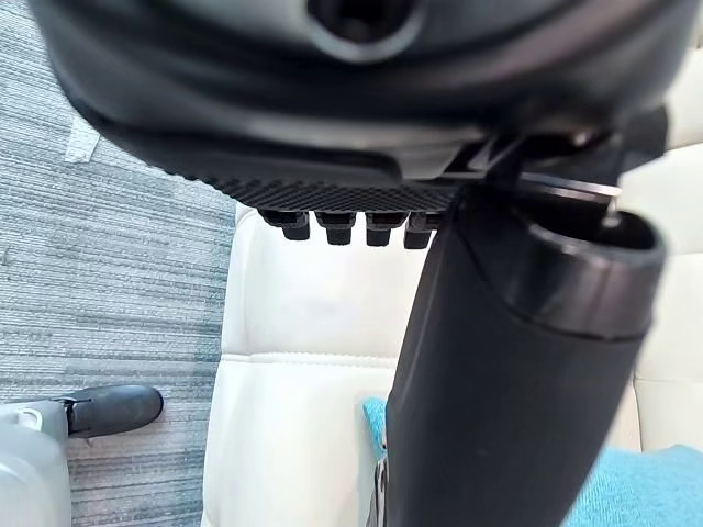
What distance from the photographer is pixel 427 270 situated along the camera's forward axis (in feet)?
0.215

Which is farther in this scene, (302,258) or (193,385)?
(193,385)

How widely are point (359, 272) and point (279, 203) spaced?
187 mm

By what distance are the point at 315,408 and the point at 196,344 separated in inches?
15.13

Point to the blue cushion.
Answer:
(632,494)

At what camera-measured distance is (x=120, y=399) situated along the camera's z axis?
46.0cm

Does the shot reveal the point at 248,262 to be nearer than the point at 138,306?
Yes

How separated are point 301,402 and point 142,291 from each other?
415mm

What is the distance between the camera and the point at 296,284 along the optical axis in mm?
278

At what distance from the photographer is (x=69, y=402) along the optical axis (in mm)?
432

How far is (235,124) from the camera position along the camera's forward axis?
0.046m

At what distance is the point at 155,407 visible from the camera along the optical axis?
0.489m

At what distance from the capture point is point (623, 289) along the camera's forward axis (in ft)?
0.140

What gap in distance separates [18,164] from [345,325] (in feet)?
1.910

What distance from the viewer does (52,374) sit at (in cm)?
45.4

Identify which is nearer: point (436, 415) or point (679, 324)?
point (436, 415)

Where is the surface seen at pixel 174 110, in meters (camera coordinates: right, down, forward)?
(-0.026, -0.024, 0.045)

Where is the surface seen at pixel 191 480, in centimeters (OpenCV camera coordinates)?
(-27.1, 31.3, 51.0)
